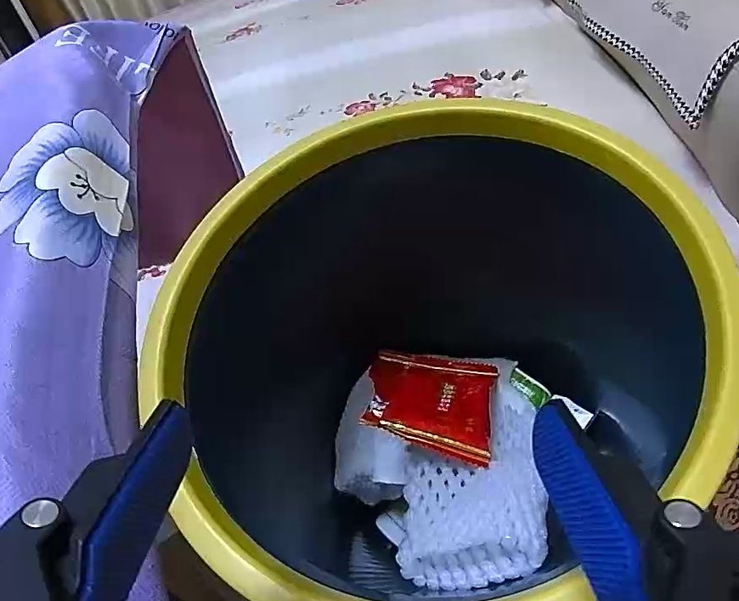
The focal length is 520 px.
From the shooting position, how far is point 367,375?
340 mm

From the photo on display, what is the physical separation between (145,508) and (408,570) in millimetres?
144

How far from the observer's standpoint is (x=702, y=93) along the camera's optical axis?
0.623 m

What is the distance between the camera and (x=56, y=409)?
0.505 feet

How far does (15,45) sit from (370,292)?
2.483 m

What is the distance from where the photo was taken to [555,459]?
0.334 feet

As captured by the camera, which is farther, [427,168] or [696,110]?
[696,110]

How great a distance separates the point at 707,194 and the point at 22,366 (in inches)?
35.99

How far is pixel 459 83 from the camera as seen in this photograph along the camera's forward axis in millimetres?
1064

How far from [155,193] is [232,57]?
46.72 inches

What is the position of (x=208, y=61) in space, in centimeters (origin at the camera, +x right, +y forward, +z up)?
(-51.1, 148.1, 75.3)

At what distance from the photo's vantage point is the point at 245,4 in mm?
1738

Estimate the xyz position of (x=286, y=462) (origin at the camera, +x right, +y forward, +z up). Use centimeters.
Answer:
(-4.6, 27.9, -9.1)

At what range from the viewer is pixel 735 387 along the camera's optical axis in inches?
5.24

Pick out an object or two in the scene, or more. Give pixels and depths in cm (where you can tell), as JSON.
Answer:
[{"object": "white foam net", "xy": [476, 517]}, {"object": "red wrapper", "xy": [434, 402], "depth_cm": 29.9}]

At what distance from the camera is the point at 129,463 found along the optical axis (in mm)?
87

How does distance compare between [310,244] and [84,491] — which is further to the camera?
[310,244]
